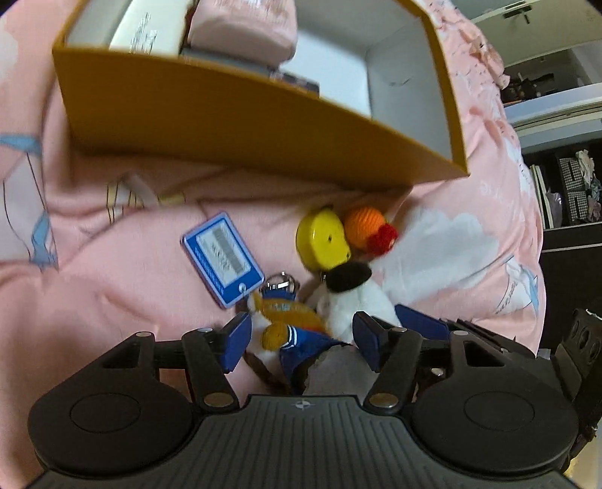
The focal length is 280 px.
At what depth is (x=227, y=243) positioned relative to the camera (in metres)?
0.194

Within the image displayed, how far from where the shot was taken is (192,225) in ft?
0.612

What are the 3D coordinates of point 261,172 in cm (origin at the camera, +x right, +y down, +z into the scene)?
(-3.2, -6.3, 21.8)

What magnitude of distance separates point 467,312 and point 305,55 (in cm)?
31.6

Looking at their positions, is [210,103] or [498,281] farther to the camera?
[498,281]

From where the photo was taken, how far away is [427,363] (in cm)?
8.8

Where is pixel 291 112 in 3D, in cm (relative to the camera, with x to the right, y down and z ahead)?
(-0.5, -6.7, 12.4)

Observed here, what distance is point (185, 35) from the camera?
0.521 feet

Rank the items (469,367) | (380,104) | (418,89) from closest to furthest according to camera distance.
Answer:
(469,367) < (418,89) < (380,104)

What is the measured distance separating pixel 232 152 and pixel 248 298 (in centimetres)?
10.3

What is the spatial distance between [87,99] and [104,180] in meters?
0.071

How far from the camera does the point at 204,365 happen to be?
0.074 m

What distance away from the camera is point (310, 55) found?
0.253 m

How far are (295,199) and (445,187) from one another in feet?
0.519

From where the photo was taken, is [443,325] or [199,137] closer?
[199,137]

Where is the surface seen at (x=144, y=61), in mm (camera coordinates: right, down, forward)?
(-57, -69, 72)

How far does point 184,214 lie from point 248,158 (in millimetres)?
60

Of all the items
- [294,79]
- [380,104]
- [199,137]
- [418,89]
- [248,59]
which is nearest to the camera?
[199,137]

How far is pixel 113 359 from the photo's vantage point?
0.070 meters

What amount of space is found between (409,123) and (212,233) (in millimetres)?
229

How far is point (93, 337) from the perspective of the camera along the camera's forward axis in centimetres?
13.0

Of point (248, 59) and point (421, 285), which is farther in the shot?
point (421, 285)

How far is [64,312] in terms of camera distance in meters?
0.121
